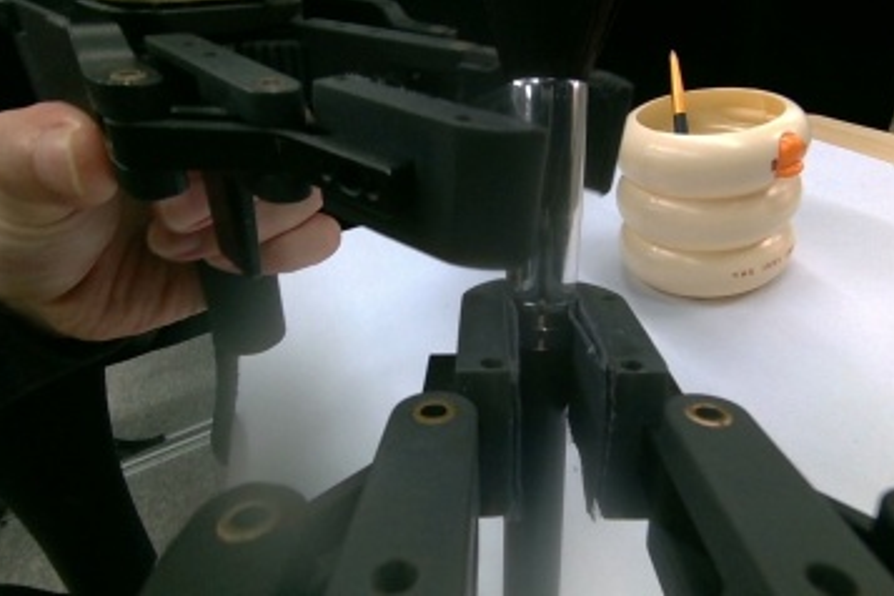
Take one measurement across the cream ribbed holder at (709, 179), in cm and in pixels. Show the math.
True span ~ 12.9 cm
Opposite edges: (691, 296), (724, 89)
Apparent span = sqrt((724 - 691)**2 + (296 - 89)**2) = 210 px
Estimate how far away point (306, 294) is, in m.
0.41
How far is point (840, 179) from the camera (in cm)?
40.7
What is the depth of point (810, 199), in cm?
39.0
